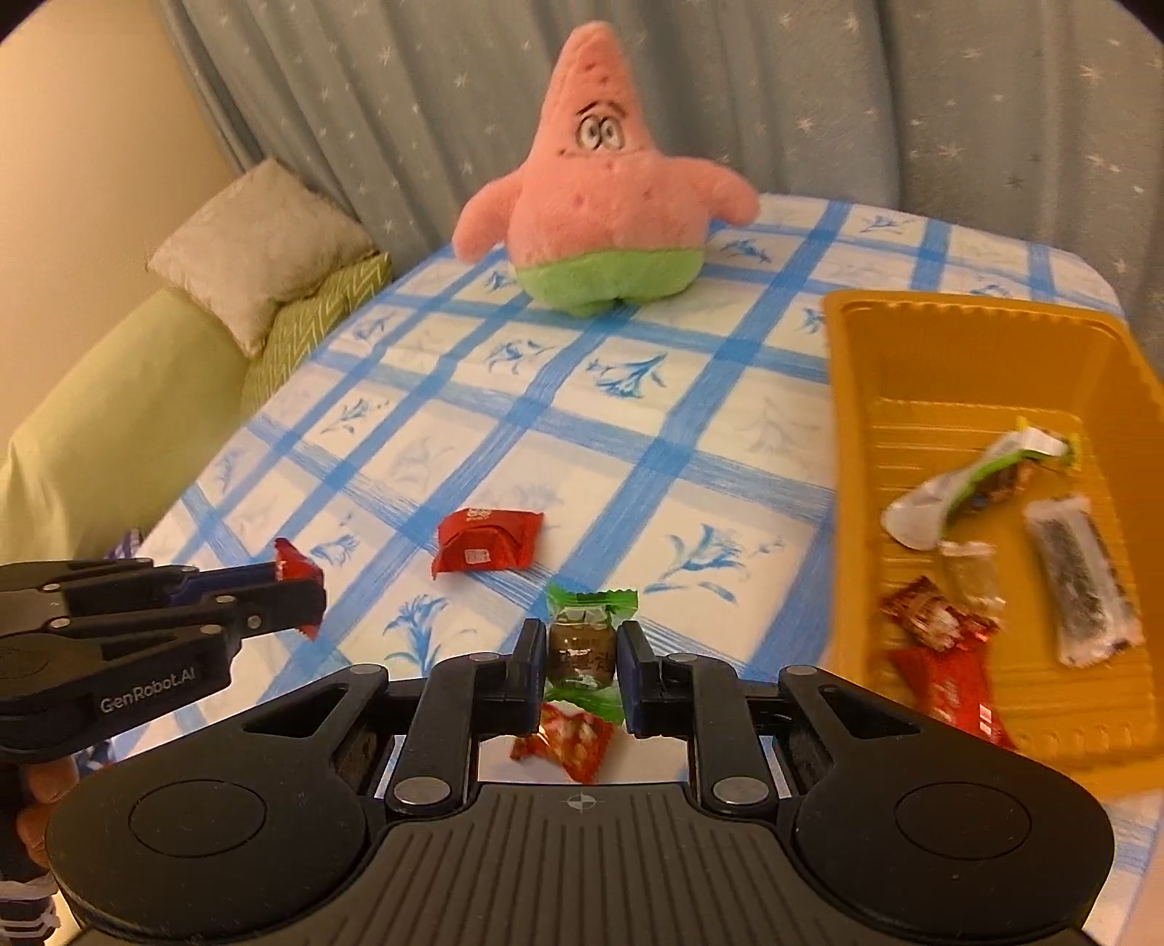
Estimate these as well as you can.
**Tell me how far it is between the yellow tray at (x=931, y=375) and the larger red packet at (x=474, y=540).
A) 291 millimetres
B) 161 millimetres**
A

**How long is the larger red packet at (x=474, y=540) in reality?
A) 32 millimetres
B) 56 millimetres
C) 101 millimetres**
B

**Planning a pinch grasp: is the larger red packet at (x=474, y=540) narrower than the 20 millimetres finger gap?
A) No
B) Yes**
A

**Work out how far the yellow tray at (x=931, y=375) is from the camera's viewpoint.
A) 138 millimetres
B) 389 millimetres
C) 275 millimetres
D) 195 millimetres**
C

